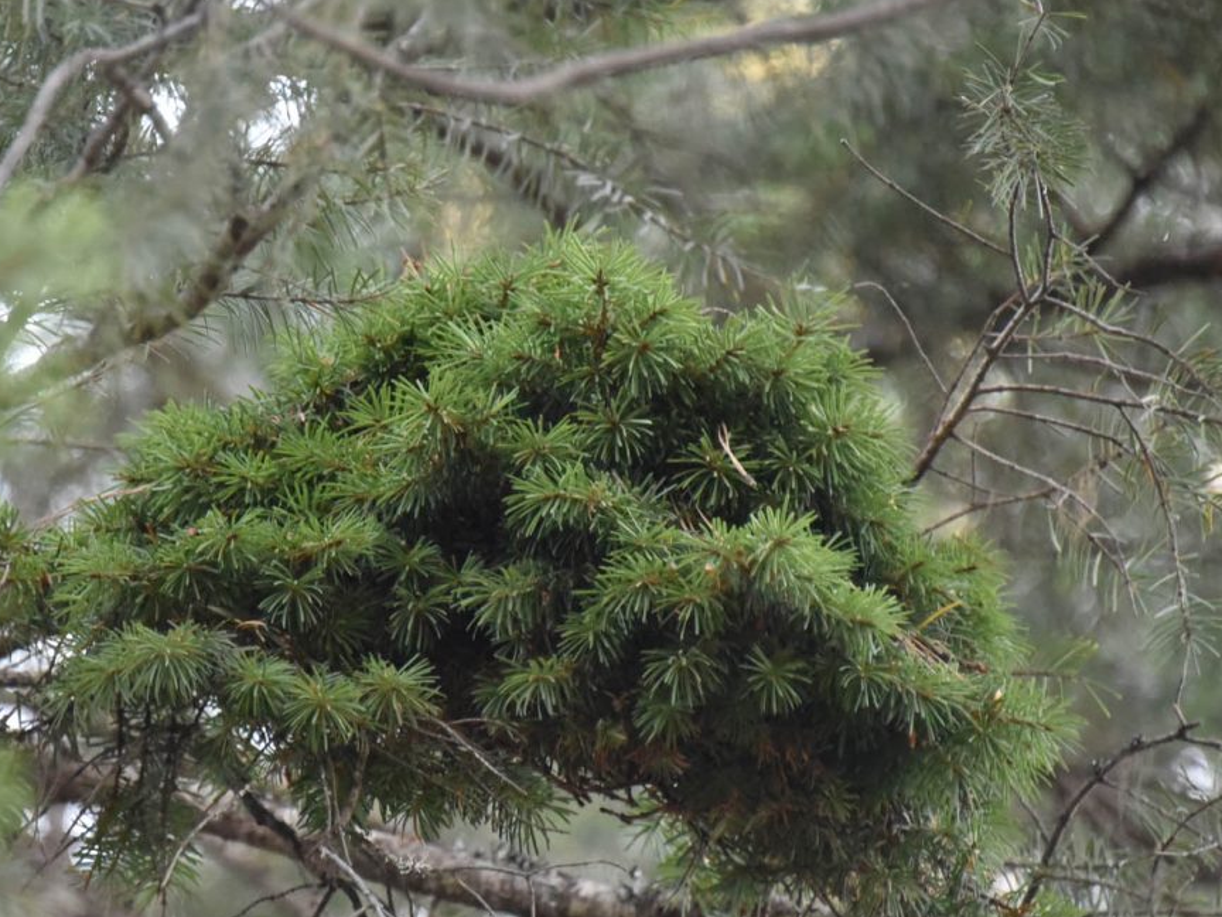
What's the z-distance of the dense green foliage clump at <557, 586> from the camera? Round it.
126 cm.
